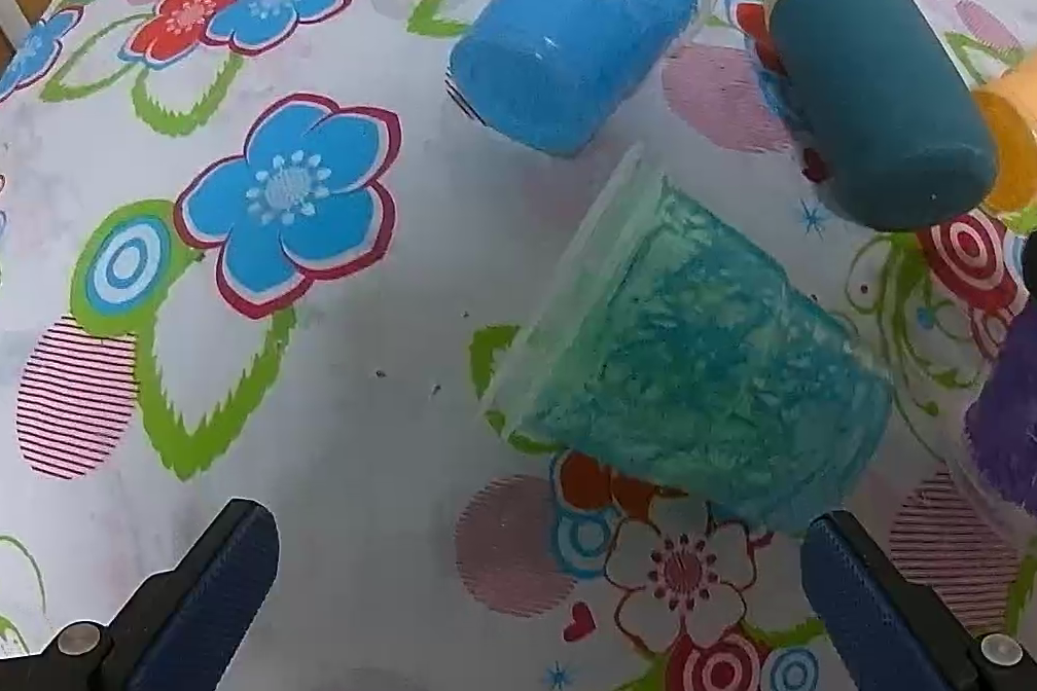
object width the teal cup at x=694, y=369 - 56 millimetres
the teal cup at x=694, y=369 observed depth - 118 millimetres
